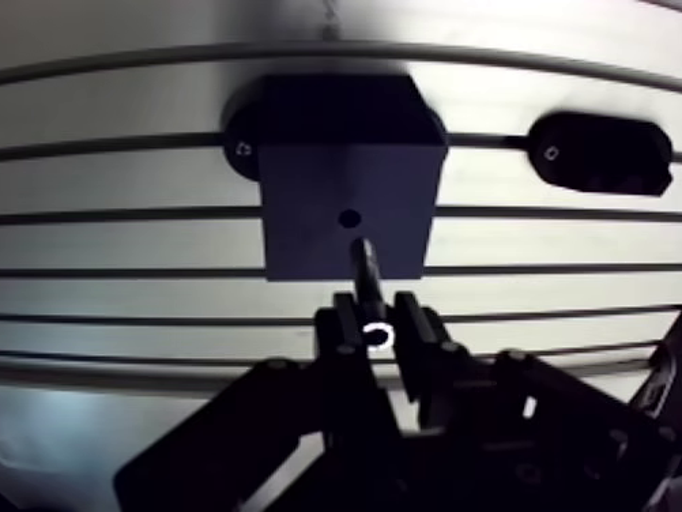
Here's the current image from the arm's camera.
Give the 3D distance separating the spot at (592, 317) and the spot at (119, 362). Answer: ~39.6 centimetres
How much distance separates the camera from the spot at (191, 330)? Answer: ~37.4 centimetres
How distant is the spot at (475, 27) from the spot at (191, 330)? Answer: ~28.1 centimetres
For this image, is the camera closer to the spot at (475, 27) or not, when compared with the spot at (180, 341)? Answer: yes
